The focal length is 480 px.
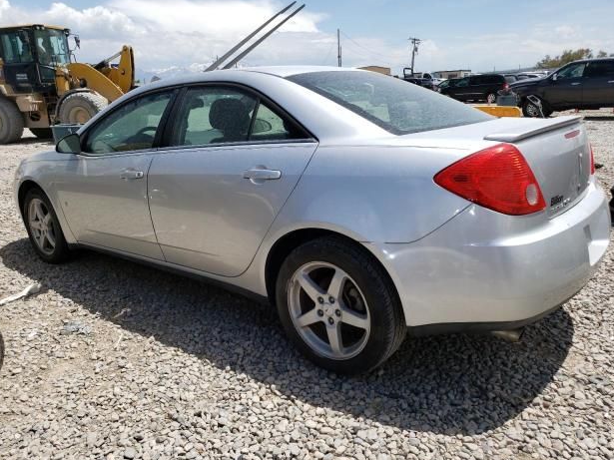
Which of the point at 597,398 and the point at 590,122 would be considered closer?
the point at 597,398

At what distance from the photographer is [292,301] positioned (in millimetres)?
2523

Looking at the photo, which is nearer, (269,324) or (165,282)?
(269,324)

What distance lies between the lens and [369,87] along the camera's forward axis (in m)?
2.77

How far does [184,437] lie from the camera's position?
6.94ft

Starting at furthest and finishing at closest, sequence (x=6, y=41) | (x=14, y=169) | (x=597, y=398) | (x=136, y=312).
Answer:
(x=6, y=41) > (x=14, y=169) > (x=136, y=312) > (x=597, y=398)

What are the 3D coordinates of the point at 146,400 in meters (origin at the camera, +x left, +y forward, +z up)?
(0.80, 2.38, -0.85)

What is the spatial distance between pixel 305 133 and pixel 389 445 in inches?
58.6

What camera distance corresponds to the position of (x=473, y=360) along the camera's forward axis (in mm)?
2555

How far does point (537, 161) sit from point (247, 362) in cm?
178

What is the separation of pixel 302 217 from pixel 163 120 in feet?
4.49

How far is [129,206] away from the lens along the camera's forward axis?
10.5 ft

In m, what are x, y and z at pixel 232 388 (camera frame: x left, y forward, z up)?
(0.38, 2.44, -0.81)

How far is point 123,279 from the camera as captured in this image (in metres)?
3.88

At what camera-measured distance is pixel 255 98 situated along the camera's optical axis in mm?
2661

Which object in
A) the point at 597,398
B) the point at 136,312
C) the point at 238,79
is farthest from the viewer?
the point at 136,312

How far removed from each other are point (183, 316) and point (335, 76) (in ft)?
6.03

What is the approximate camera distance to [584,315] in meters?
2.94

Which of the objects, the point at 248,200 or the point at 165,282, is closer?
the point at 248,200

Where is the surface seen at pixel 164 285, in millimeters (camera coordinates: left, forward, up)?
(1113, 3728, -436)

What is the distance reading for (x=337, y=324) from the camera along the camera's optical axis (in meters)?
2.39

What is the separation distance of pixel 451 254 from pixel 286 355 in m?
1.19

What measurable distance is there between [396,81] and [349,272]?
1.48 m
